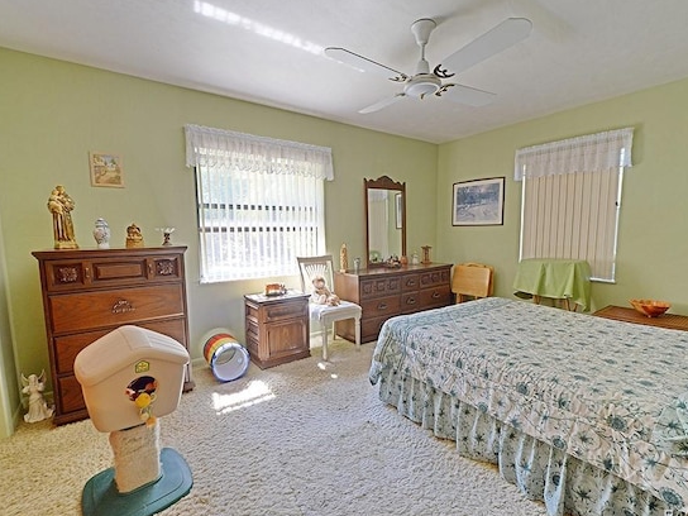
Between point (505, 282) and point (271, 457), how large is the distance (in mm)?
3598

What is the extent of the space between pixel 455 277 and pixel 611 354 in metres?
2.81

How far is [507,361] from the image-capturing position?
5.85 ft

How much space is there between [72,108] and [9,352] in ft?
6.14

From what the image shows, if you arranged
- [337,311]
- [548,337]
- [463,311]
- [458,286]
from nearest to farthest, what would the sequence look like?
[548,337]
[463,311]
[337,311]
[458,286]

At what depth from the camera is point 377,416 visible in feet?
7.79

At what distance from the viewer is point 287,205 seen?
12.2ft

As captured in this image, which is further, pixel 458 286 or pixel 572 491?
pixel 458 286

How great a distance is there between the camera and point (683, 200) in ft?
9.54

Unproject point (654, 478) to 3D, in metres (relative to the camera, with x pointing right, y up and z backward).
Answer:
(1.17, -0.83, -1.20)

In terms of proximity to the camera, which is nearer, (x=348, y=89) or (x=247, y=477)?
(x=247, y=477)

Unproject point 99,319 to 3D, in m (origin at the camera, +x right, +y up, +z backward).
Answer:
(-1.74, -0.44, -2.40)

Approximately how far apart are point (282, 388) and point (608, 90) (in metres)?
4.07

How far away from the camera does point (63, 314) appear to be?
228 centimetres

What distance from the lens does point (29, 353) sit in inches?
101

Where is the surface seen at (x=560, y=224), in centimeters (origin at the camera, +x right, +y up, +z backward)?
(249, 38, -373)

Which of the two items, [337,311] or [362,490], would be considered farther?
[337,311]

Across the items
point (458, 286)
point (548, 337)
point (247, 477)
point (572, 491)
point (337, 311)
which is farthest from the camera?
point (458, 286)

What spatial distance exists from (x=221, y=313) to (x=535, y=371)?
2.82 metres

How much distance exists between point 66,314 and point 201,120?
6.47ft

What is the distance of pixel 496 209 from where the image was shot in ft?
14.3

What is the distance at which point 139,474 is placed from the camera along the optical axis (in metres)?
1.70

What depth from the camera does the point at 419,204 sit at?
16.1 feet
